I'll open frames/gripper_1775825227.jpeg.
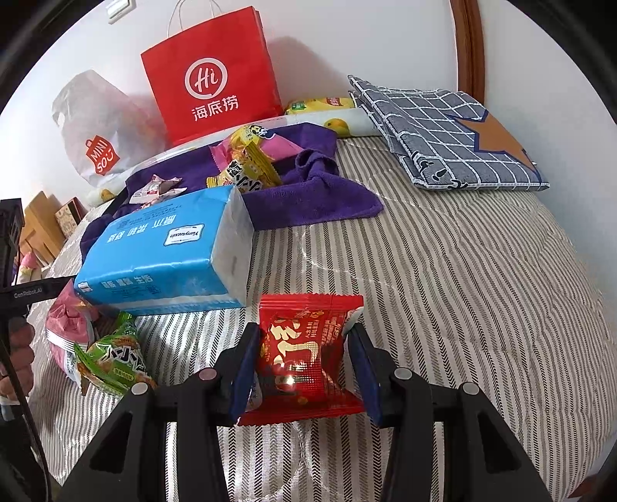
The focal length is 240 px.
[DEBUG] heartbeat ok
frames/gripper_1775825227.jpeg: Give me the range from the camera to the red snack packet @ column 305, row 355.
About 9.0 centimetres.
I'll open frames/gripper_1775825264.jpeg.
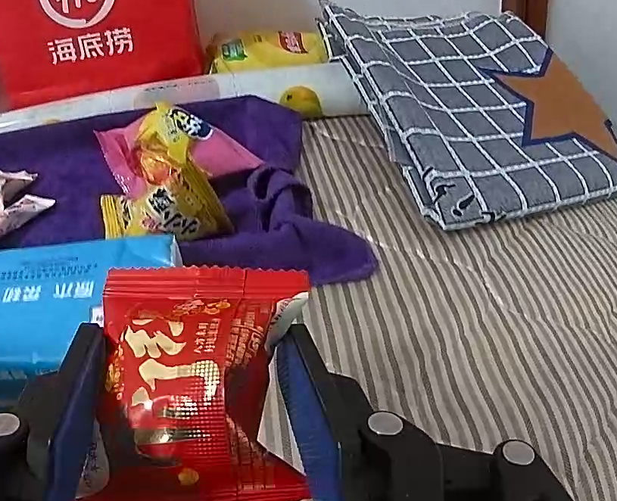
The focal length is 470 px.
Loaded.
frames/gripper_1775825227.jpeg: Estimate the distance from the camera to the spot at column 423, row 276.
About 15.9 centimetres.
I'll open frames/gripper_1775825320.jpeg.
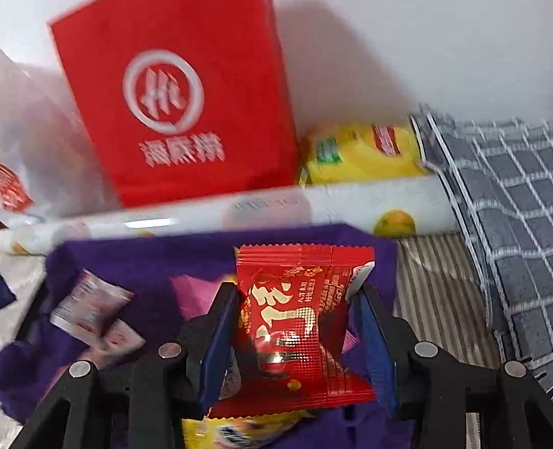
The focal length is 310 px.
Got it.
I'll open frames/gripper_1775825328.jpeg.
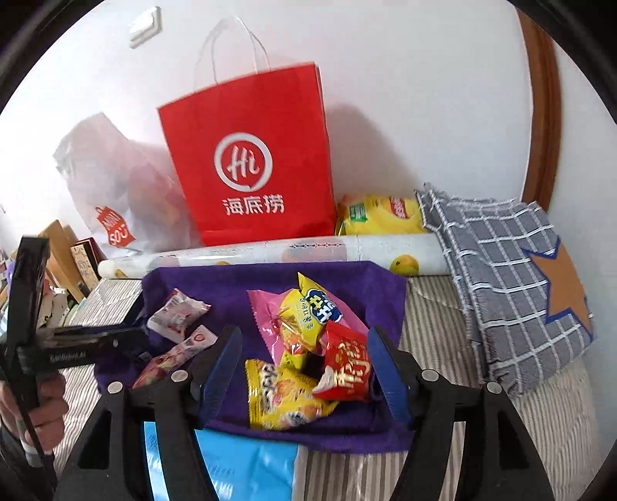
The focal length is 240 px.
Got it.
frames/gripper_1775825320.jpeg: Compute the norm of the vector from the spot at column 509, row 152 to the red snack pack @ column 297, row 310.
About 31.8 centimetres.
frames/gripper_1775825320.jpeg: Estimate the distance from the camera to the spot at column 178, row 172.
About 32.5 centimetres.
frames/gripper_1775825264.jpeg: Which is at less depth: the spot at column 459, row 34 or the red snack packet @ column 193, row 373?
The red snack packet @ column 193, row 373.
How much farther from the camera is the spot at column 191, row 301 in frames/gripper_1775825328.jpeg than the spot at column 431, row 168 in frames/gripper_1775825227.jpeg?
9.3 centimetres.
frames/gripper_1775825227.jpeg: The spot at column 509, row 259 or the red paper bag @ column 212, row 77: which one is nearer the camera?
The spot at column 509, row 259.
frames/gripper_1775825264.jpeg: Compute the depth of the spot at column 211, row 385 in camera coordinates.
About 9.2 centimetres.
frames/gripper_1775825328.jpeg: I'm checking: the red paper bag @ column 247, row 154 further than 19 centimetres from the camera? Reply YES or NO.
YES.
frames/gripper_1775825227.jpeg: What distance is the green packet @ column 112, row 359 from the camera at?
About 10.2 centimetres.
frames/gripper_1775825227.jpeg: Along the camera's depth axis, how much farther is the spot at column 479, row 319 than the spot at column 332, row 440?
About 2.7 centimetres.
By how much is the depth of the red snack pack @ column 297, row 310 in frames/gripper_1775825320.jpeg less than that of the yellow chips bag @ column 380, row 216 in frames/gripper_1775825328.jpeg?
25.1 centimetres.
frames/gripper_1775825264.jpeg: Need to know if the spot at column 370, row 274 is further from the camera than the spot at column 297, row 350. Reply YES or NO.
YES.
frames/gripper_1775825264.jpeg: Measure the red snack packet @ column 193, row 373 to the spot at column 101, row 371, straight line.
About 2.3 centimetres.
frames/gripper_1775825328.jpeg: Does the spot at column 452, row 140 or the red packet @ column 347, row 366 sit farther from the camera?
The spot at column 452, row 140.
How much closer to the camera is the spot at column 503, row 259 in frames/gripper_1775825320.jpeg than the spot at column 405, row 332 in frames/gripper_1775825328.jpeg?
6.6 centimetres.
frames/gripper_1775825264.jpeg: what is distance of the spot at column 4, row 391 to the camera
About 18.3 centimetres.
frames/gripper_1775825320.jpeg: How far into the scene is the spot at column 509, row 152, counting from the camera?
About 26.6 centimetres.
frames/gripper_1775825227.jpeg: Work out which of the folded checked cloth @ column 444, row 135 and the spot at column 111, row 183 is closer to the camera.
The folded checked cloth @ column 444, row 135.
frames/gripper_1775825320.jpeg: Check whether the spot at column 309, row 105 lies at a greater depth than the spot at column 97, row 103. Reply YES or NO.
YES.
